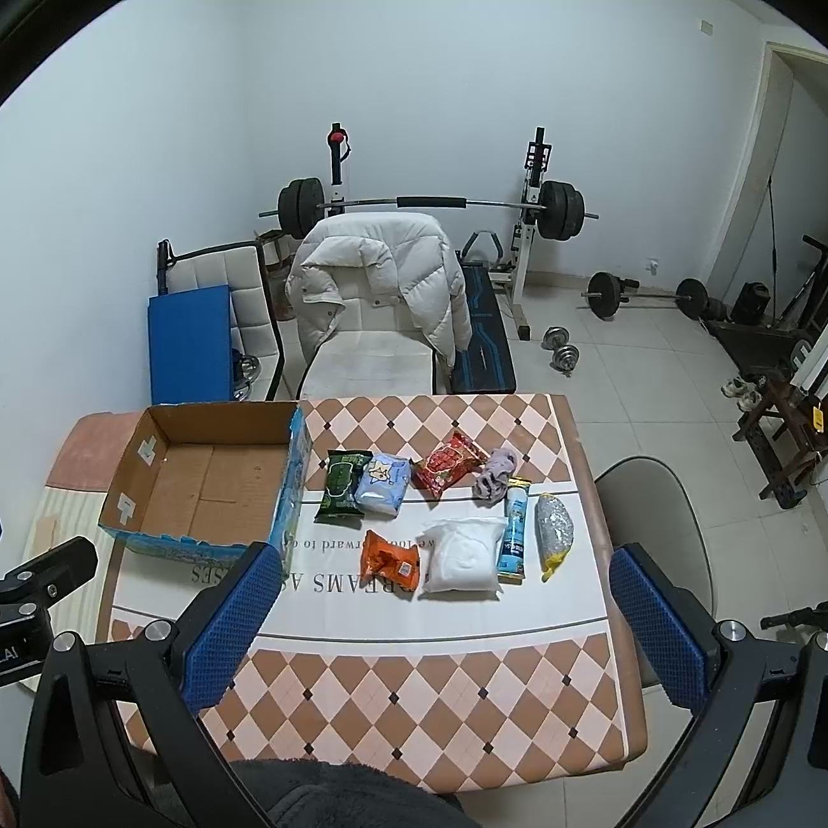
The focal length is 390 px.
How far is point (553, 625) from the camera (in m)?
0.499
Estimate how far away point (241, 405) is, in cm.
58.8
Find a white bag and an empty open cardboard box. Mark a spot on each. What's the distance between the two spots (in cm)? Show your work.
White bag: at (462, 555), depth ≈ 51.1 cm
Empty open cardboard box: at (207, 485), depth ≈ 60.1 cm
Offset in the image plane ≈ 44.7 cm
Depth offset = 60.1 - 51.1 = 9.0 cm
Total distance = √(offset in the image plane² + depth offset²) = √(44.7² + 9.0²) = 45.6 cm
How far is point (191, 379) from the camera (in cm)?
102.9
